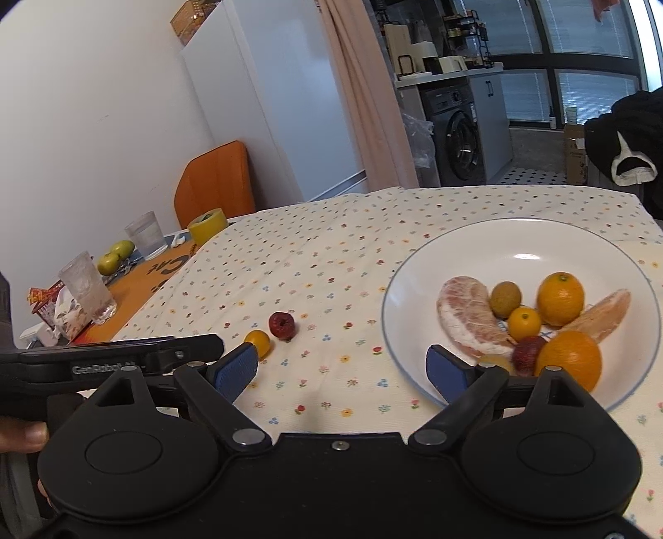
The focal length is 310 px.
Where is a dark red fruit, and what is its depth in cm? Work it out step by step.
Location: (281, 322)
Opposite edges: (282, 312), (282, 340)
Size in pixels = 340 - 312 = 28 px
Physical size: about 2.5 cm
Distance = focal length * physical size / size in pixels = 310 * 2.5 / 28 = 27.7 cm
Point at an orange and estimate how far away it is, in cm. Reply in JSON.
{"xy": [560, 298], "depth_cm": 17.1}
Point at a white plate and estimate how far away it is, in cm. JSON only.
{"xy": [521, 251], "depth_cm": 24.3}
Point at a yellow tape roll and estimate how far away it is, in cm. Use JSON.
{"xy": [212, 221], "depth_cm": 55.6}
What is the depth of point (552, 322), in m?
0.177
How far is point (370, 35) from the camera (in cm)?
97.1
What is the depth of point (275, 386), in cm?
23.2
